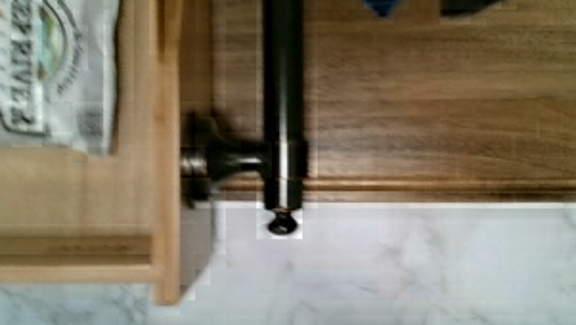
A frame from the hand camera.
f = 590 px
### What is the distance between the camera and the spot at pixel (521, 77) (cm)?
Roughly 35.5 centimeters

### How far does the dark bar handle at (284, 77) lie from the point of view of this shot (cm)? Write "NOT_FOUND" for anything that's not in the picture.
Roughly 29.5 centimeters

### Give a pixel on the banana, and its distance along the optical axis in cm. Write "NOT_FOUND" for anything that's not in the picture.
NOT_FOUND

### Any idea how far the spot at pixel (67, 71) is from the spot at pixel (410, 20) (cm)?
Roughly 20.2 centimeters

